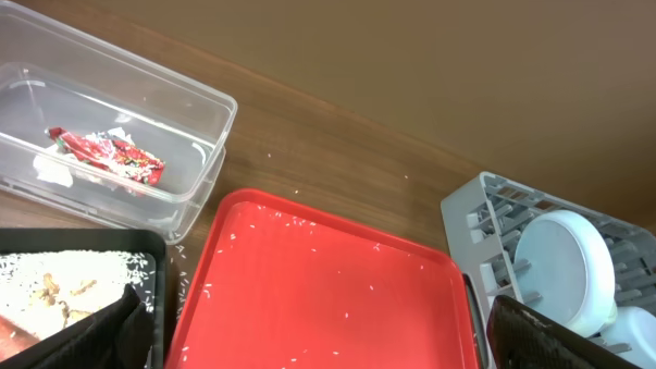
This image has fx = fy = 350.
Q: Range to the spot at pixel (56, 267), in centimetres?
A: 36.4 centimetres
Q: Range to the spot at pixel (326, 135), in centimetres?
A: 67.3 centimetres
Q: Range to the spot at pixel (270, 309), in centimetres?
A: 43.3 centimetres
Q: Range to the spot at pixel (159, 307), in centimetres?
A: 37.7 centimetres
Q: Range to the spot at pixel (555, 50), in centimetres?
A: 61.7 centimetres
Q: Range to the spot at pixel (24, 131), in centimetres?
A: 43.6 centimetres
